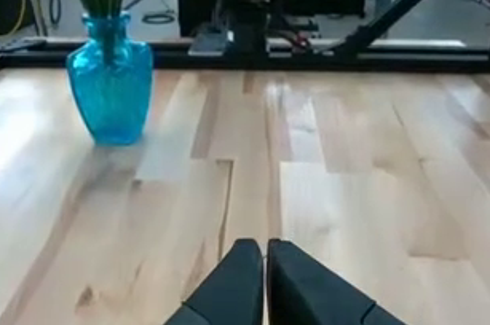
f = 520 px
Q1. Counting pixel columns from the left edge, does the teal vase at (110, 62) come after the middle column?
A1. no

Q2. Suppose the teal vase at (110, 62) and a cup placed at the exact middle of the image trade positions. Which way does the cup travel, left or right?
A2. left

